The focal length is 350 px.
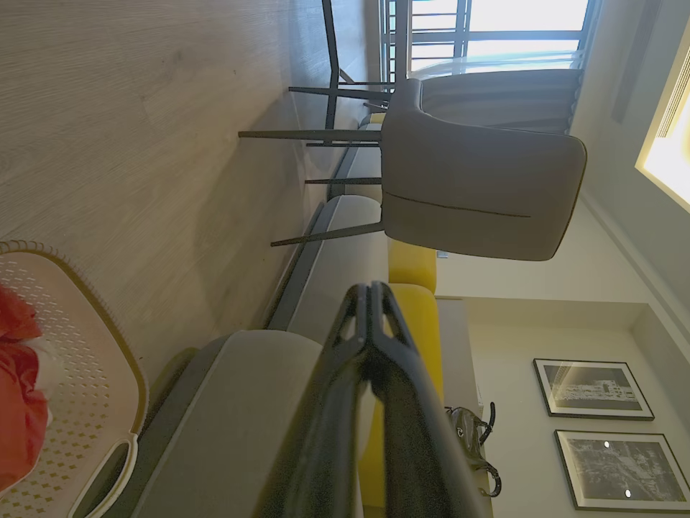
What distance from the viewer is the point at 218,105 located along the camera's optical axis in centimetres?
91.8

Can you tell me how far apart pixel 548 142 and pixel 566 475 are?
2.265 metres

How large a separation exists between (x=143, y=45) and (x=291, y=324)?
81.0cm

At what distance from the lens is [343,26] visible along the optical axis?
2.097 m

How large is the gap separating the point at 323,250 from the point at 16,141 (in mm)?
1063

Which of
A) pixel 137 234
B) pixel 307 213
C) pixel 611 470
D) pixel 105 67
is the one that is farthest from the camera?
pixel 611 470

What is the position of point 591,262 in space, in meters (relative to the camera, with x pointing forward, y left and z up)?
(2.940, -2.212, -0.036)

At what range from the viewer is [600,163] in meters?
3.352

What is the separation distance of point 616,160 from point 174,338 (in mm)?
3941

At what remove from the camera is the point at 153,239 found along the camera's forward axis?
712 millimetres

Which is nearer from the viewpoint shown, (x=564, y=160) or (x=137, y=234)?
(x=137, y=234)

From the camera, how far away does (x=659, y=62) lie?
8.074 ft

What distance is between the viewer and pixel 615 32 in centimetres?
280.3

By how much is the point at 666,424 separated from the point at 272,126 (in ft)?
10.208

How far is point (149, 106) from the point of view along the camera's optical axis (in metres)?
0.688

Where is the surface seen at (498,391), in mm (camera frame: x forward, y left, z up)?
(2547, -1143, -992)

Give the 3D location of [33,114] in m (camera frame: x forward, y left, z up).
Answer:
(0.482, 0.417, 0.193)

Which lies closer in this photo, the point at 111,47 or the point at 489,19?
the point at 111,47

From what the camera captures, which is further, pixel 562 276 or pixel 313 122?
pixel 562 276

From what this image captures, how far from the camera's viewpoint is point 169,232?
0.755 metres

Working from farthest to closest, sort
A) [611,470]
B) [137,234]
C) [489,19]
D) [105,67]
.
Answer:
[489,19]
[611,470]
[137,234]
[105,67]

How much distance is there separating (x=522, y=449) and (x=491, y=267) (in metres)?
1.408

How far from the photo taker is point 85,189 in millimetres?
567
